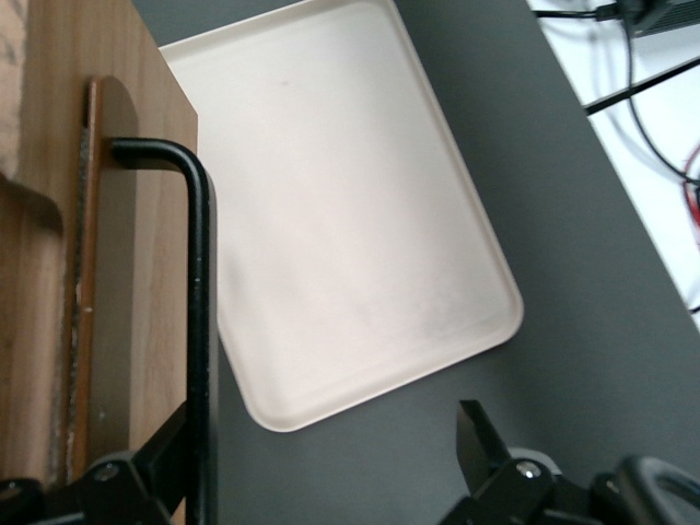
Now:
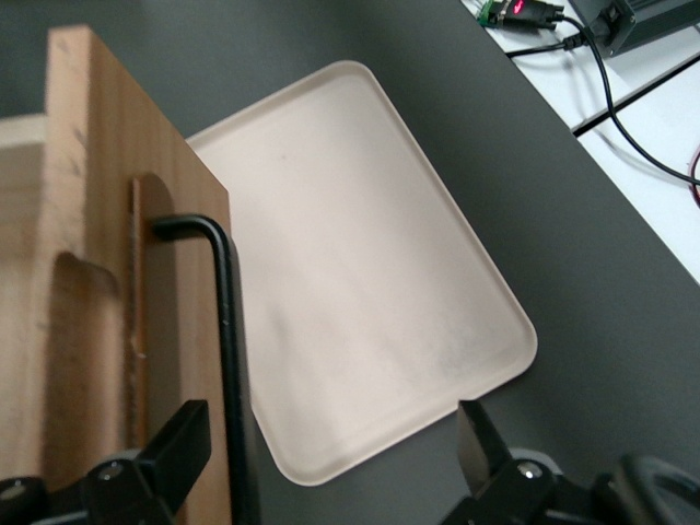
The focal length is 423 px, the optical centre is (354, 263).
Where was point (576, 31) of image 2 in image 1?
[611, 2]
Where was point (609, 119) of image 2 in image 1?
[623, 102]
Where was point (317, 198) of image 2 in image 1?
[317, 135]
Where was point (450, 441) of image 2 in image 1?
[424, 400]
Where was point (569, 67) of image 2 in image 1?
[593, 39]
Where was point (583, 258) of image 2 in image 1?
[575, 238]
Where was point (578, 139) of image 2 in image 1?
[588, 117]
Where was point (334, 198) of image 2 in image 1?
[335, 138]
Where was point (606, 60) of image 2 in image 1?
[632, 39]
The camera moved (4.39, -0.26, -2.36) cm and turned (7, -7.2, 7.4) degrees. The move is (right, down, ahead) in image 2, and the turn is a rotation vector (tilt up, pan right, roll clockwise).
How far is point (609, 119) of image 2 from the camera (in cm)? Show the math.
Same point in image 1: (623, 102)
Lens distortion: small
Without the rotation = (623, 102) rotated by (-7, 7.2, -7.4) degrees = (668, 110)
Disparity in x = 668 - 609 = 59 px
Pixels from centre = 668 - 354 = 314 px
Depth = (focal length · move right - pixels from centre · move ahead) / disparity = (423 · 4.39 - 314 · (-2.36)) / 59 = (1856.97 - (-741.04)) / 59 = 2598.01 / 59 = 44.0 cm
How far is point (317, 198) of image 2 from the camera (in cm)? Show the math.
Same point in image 1: (317, 135)
Lens distortion: small
Without the rotation = (317, 135) rotated by (-7, 7.2, -7.4) degrees = (358, 192)
Disparity in x = 358 - 317 = 41 px
Pixels from centre = 358 - 354 = 4 px
Depth = (focal length · move right - pixels from centre · move ahead) / disparity = (423 · 4.39 - 4 · (-2.36)) / 41 = (1856.97 - (-9.44)) / 41 = 1866.41 / 41 = 45.5 cm
